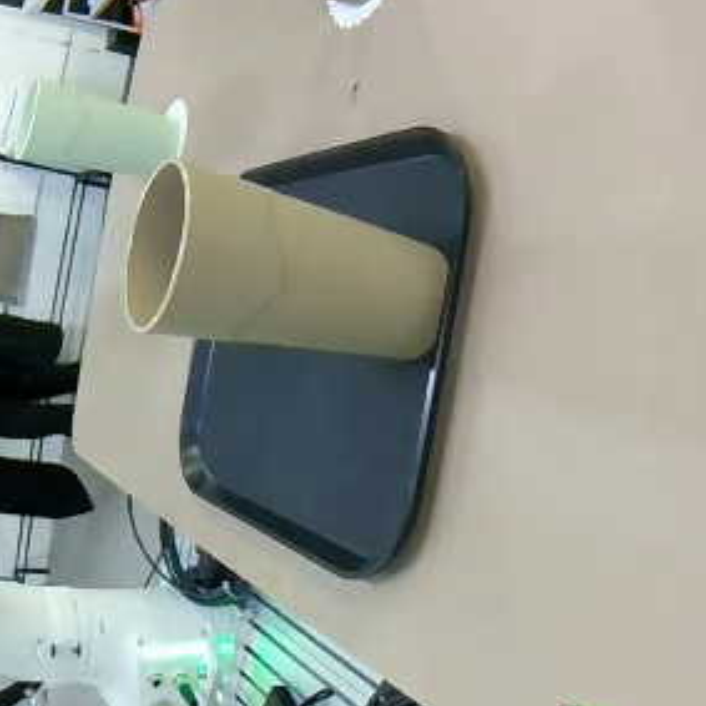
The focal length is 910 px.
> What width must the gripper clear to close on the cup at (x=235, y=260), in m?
0.070 m.
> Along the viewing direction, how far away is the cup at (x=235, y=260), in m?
0.403 m.
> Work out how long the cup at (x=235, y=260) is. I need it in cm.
16.7 cm.
